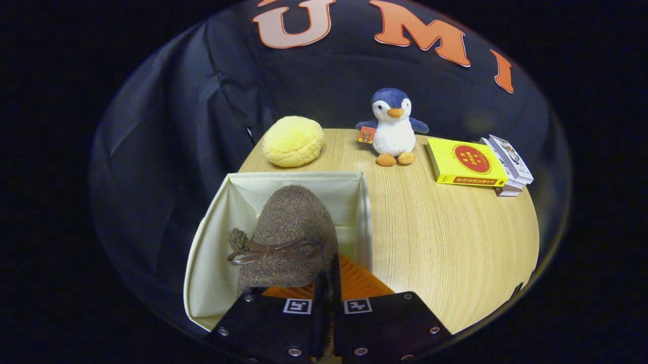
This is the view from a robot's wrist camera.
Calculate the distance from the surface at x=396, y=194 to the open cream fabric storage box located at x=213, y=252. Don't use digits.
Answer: three hundred eighty-six millimetres
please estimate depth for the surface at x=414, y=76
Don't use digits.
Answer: three hundred seventy-six millimetres
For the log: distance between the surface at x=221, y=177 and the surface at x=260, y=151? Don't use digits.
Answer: four hundred sixty millimetres
